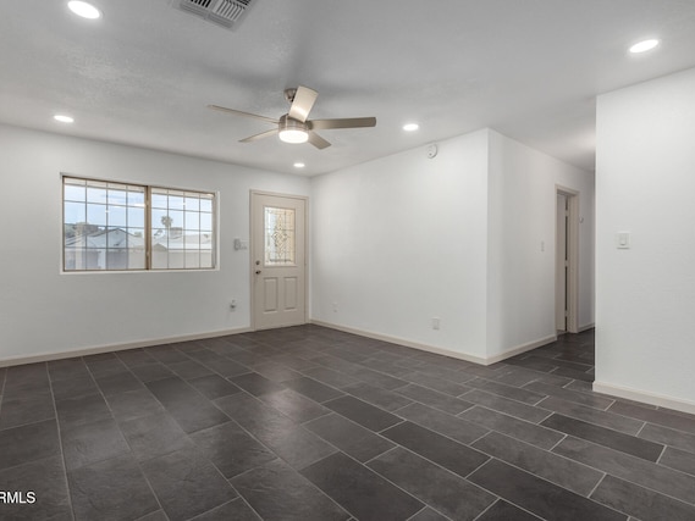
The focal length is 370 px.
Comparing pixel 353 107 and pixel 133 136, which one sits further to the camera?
pixel 133 136

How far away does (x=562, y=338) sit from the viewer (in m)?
5.29

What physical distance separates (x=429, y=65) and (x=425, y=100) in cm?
60

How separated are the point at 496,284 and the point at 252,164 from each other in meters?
3.76

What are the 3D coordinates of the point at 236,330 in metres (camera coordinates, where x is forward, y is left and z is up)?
(5.50, 1.66, -1.04)

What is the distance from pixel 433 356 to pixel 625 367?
5.90ft

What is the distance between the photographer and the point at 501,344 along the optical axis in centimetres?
418

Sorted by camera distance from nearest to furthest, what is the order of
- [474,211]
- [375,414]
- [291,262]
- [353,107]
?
[375,414] < [353,107] < [474,211] < [291,262]

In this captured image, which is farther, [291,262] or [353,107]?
[291,262]

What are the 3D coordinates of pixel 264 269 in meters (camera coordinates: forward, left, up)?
(5.85, 1.32, -0.13)

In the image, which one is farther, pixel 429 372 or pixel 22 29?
pixel 429 372

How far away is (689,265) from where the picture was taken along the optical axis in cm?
276

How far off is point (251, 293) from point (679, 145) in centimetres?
507

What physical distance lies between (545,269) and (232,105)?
4.24 metres

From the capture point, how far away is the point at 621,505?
176 cm

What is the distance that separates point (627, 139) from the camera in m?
3.06

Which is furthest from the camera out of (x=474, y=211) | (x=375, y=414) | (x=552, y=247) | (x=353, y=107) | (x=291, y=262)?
(x=291, y=262)

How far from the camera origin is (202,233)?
531 centimetres

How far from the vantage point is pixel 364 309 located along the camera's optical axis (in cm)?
546

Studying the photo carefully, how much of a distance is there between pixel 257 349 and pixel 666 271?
4.09 metres

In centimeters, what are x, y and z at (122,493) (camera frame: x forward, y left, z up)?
(181, 111, -116)

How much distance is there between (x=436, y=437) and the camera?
7.84ft

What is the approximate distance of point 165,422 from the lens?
258 cm
